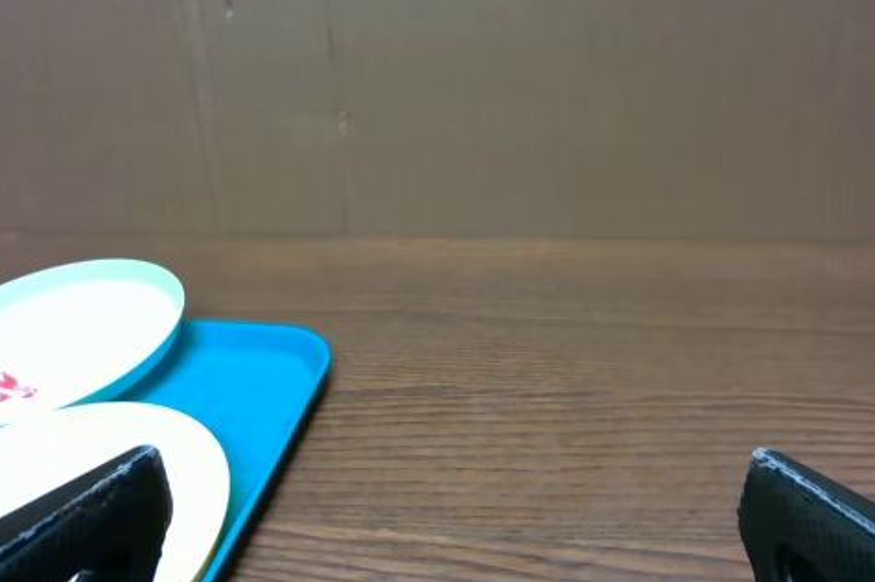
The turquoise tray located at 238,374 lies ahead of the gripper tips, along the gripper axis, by 276 millimeters.
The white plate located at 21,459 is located 352 millimeters from the end effector's fingertips.
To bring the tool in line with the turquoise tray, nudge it left.
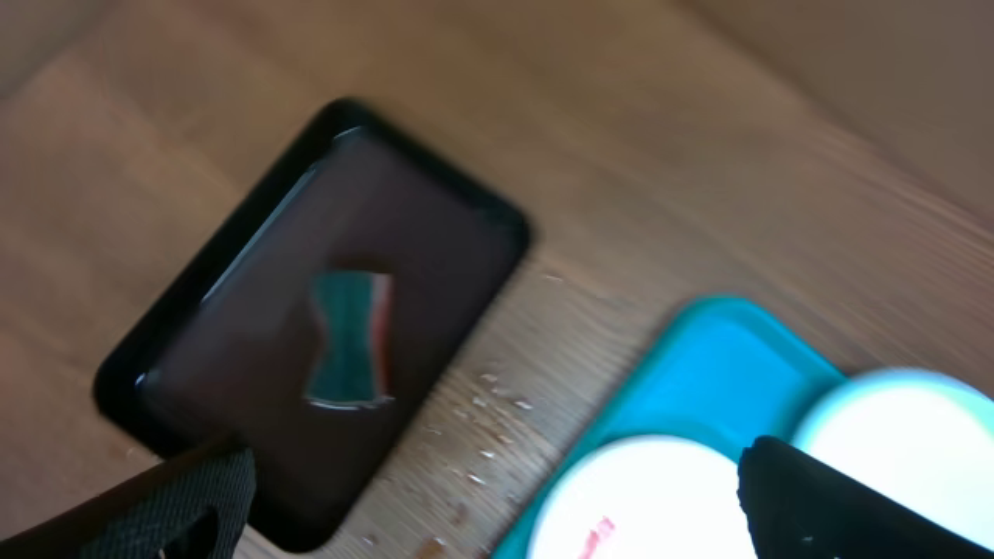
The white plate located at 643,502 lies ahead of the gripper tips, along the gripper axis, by 186 millimeters.
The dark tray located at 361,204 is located 332 millimeters from the end effector's fingertips.
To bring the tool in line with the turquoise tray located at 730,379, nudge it right.
